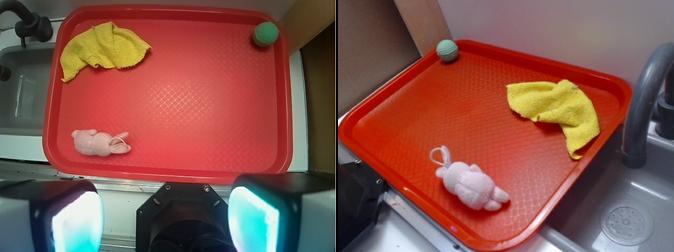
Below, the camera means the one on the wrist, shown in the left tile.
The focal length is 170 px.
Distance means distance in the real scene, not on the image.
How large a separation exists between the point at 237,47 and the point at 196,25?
83 mm

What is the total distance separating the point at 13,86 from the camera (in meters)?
0.32

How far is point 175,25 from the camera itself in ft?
1.01

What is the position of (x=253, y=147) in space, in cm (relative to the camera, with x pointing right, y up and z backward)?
(15.5, -3.2, -28.2)

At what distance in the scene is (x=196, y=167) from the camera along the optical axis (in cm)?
28.5

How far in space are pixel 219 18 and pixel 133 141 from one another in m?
0.27

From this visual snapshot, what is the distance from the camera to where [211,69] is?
0.30 metres

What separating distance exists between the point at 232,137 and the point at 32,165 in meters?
0.36

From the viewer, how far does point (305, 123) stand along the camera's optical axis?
0.28 m

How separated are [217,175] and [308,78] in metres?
0.24

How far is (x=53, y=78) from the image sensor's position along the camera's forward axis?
29.4cm

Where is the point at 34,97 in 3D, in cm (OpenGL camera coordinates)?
(-23.8, 6.0, -31.6)

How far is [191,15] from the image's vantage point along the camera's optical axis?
302 millimetres

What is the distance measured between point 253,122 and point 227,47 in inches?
5.49

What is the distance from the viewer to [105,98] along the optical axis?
303mm

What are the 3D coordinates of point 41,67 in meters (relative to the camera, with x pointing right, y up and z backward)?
(-0.228, 0.118, -0.320)

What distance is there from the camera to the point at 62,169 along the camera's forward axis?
0.28m

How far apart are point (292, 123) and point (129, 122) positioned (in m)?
0.28
